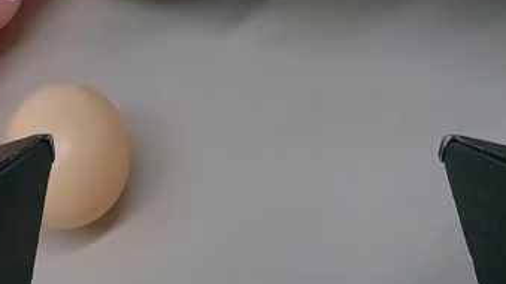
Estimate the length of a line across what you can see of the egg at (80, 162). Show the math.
Actual size ≈ 4.3 cm
Opposite edges: (47, 87), (103, 214)
Size in the image = √((103 - 47)² + (214 - 87)²) = 139 px
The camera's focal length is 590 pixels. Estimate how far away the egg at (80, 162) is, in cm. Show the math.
Distance from the camera = focal length × actual size / size in the image = 590 × 4.3 / 139 = 18.3 cm
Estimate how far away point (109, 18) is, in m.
0.263
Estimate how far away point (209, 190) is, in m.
0.191
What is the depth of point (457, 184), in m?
0.099
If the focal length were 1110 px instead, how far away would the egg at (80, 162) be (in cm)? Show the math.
Distance from the camera = focal length × actual size / size in the image = 1110 × 4.3 / 139 = 34.3 cm
